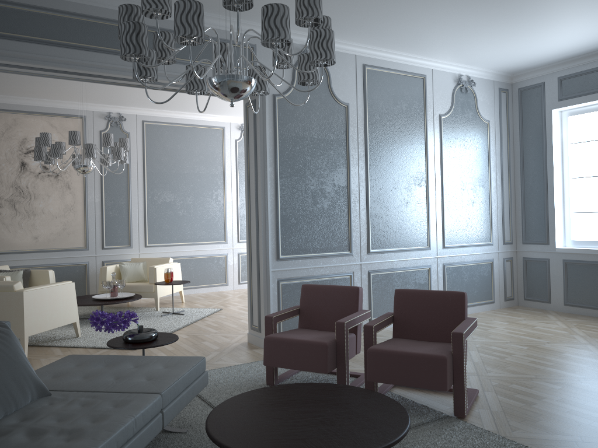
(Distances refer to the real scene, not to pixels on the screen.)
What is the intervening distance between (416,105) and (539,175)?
5.78 ft

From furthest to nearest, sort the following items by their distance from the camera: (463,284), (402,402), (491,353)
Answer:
(463,284) → (491,353) → (402,402)

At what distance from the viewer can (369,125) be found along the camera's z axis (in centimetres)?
504

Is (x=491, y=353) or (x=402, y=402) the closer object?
(x=402, y=402)

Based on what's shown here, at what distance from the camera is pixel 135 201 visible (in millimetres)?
7424

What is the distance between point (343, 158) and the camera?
486 cm

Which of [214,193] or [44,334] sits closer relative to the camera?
[44,334]

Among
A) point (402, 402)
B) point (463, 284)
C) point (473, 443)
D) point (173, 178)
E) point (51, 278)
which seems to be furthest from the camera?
point (173, 178)

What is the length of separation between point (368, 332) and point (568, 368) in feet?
5.42

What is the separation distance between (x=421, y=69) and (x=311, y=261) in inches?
94.5

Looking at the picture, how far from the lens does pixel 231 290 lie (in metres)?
8.12

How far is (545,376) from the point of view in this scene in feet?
11.4

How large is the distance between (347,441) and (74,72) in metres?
3.13

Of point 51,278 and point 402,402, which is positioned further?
point 51,278

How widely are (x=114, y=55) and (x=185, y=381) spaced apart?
250 cm

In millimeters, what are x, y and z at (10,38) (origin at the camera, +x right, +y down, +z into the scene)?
(-1910, -1173, 3431)

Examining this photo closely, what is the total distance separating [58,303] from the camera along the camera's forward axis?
15.5 ft

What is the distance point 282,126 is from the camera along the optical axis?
452cm

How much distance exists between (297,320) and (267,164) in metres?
1.40

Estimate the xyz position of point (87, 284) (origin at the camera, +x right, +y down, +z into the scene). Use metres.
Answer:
(-2.88, 0.95, 7.05)

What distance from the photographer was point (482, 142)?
5.90m

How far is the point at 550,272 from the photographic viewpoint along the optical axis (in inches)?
229

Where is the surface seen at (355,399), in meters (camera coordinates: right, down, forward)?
(0.27, 0.87, 2.43)
